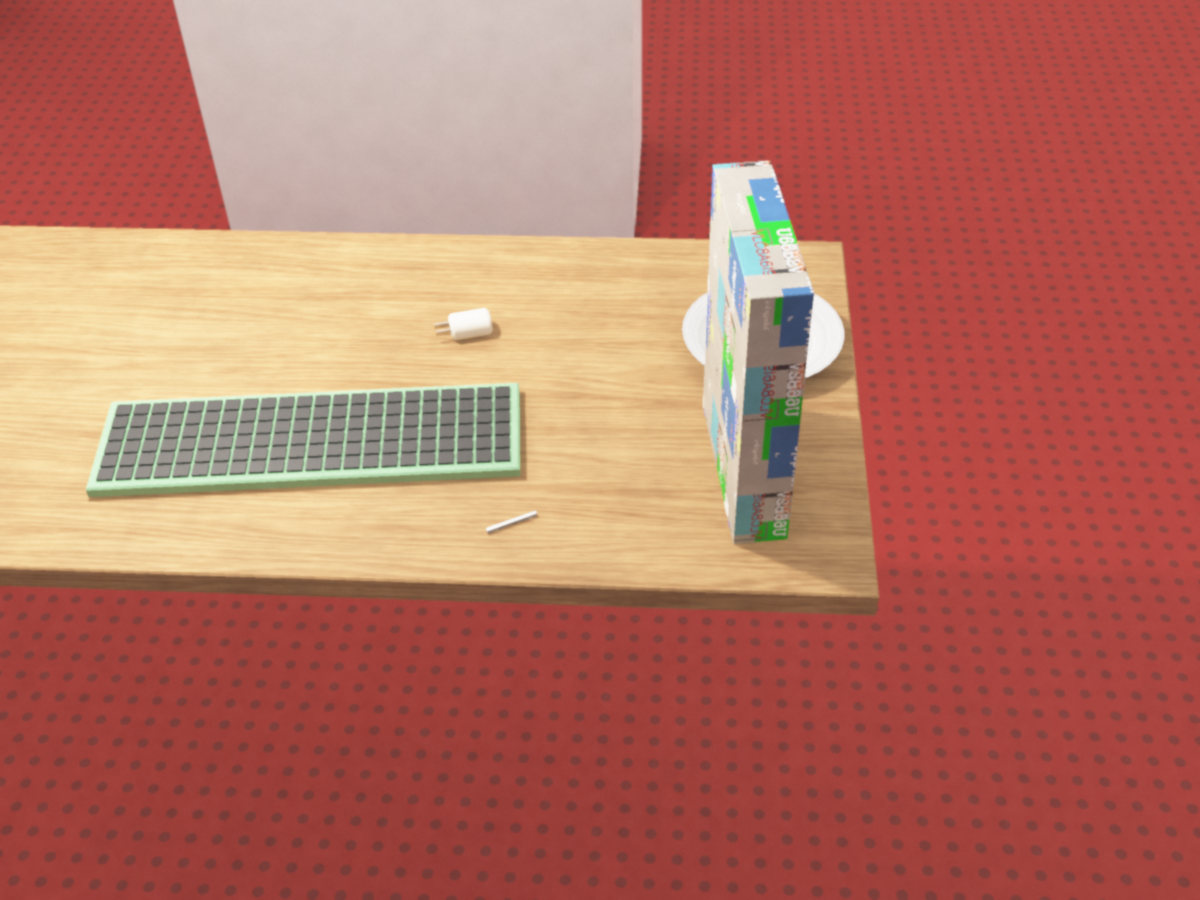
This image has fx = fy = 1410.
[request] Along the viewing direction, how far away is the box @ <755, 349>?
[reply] The depth is 1.18 metres.
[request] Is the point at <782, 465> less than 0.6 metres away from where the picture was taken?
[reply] No.
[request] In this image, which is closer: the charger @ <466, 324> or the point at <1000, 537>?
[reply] The charger @ <466, 324>, by the look of it.
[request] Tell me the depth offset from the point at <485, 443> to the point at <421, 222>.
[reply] By about 1.54 metres.
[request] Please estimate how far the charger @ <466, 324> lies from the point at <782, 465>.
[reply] Close to 0.45 metres.
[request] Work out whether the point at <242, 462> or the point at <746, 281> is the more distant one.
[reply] The point at <242, 462> is the more distant one.
